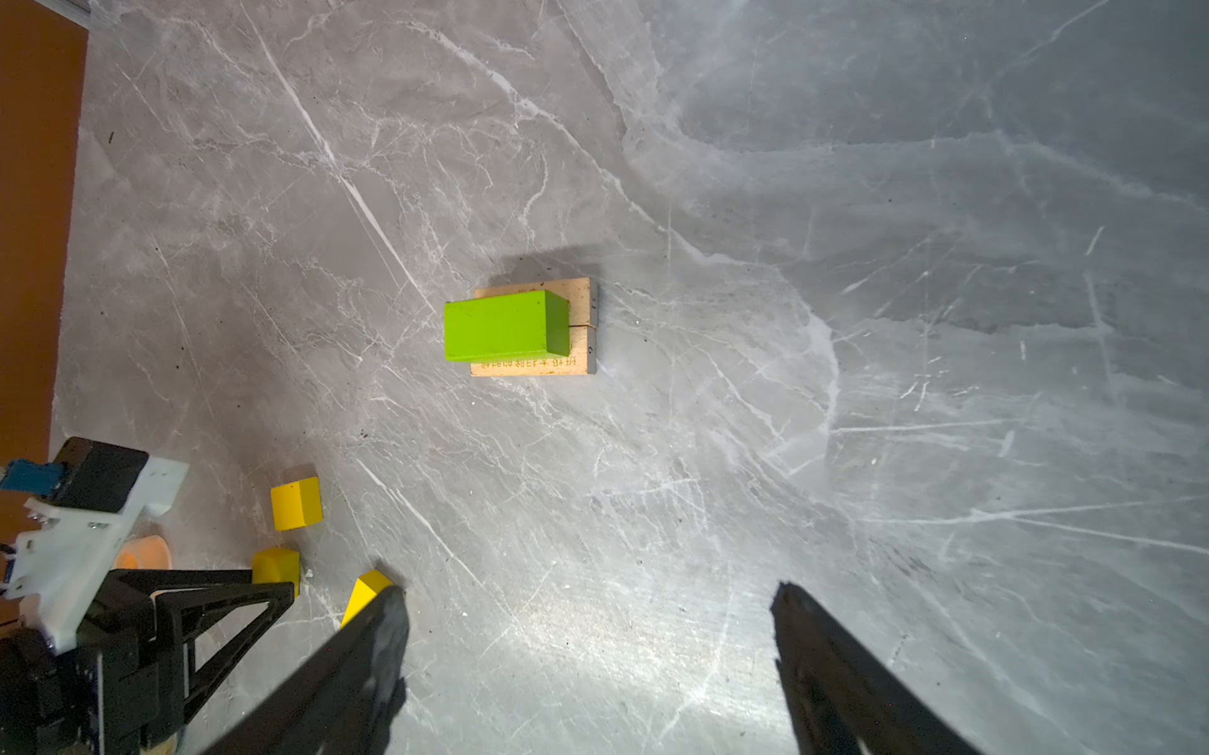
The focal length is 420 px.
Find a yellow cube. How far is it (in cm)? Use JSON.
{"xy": [296, 499], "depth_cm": 29.9}
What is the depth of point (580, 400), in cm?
24.5
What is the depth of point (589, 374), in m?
0.23
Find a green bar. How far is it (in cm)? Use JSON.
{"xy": [518, 326], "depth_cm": 21.0}
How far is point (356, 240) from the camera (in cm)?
31.1
